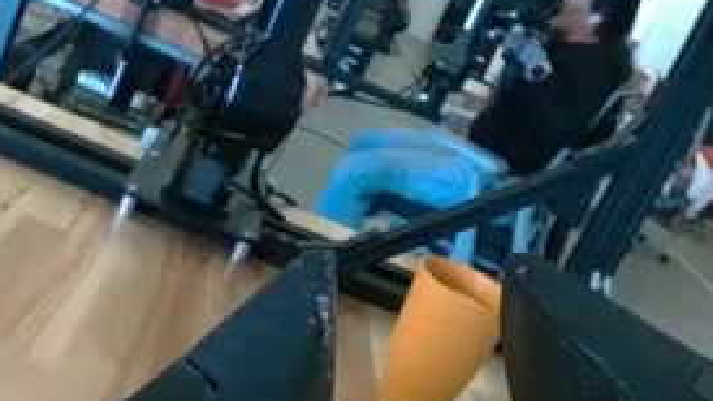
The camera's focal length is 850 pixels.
Verify: the point at x=16, y=345 has smaller depth from the camera than the point at x=24, y=121. Write 1 for yes and 0 for no.

1

quick q: the point at x=157, y=160 under 100cm from the cam? Write 1 for yes and 0 for no.

1

Work out which of the point at x=63, y=160 and the point at x=573, y=318 is closer to the camera.

the point at x=573, y=318

Please report the distance between the lens and the point at x=74, y=196.

72cm

What's the camera depth reading for the point at x=118, y=22?

179cm

The point at x=16, y=345 to the point at x=63, y=160, how far?

28cm

